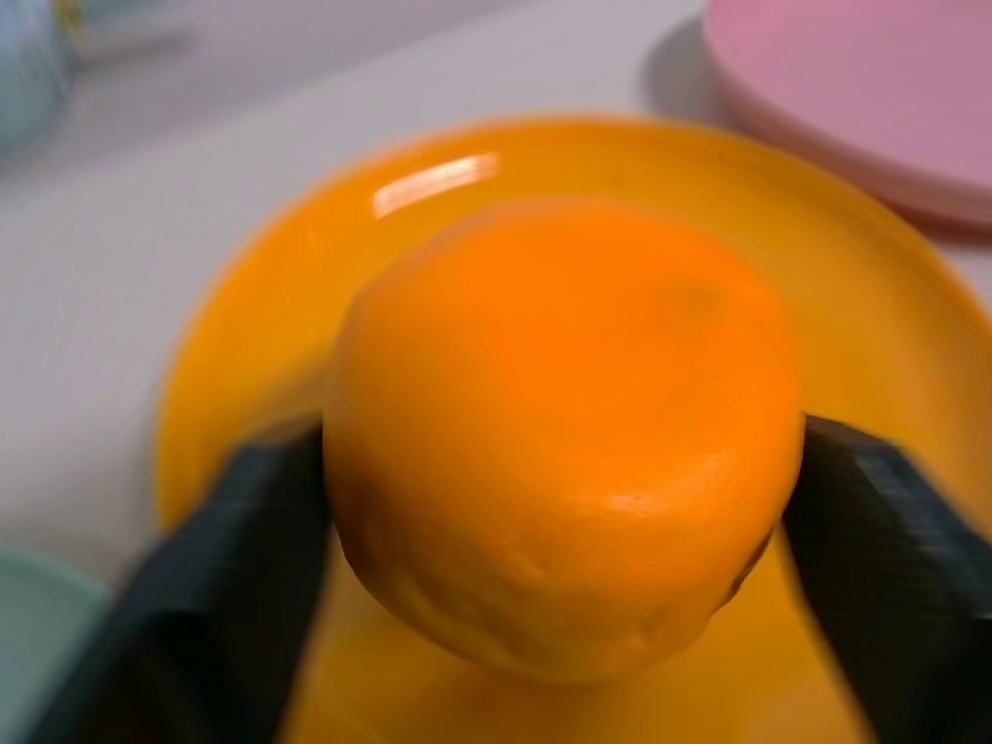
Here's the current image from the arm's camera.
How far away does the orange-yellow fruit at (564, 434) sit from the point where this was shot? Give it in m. The camera is 0.068 meters from the orange-yellow fruit at (564, 434).
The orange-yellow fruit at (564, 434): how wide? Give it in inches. I'd put it at 2.4 inches.
